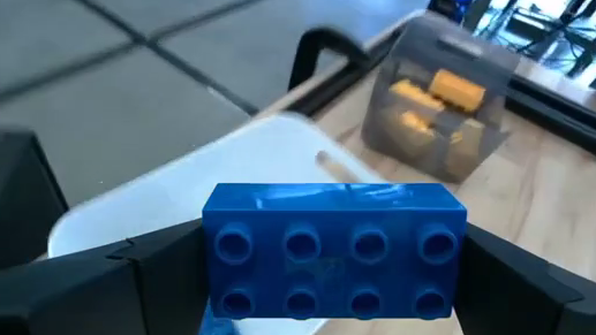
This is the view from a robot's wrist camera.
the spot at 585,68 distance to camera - 2.136 metres
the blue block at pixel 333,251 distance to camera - 0.094 metres
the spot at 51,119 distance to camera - 1.509 metres
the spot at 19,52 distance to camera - 1.756 metres
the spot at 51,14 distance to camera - 2.019 metres
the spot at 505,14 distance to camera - 2.270 metres
